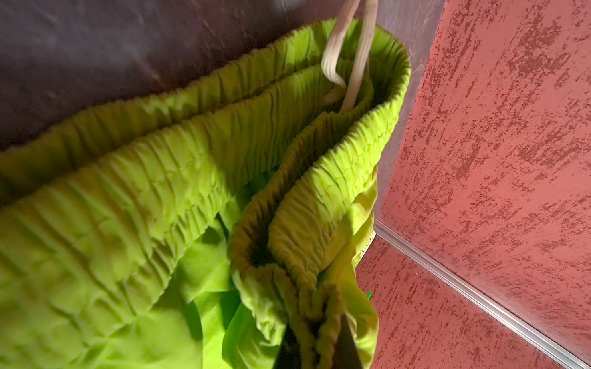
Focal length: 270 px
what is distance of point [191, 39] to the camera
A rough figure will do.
About 88 mm.

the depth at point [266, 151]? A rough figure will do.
About 108 mm.

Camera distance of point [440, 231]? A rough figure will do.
About 729 mm.

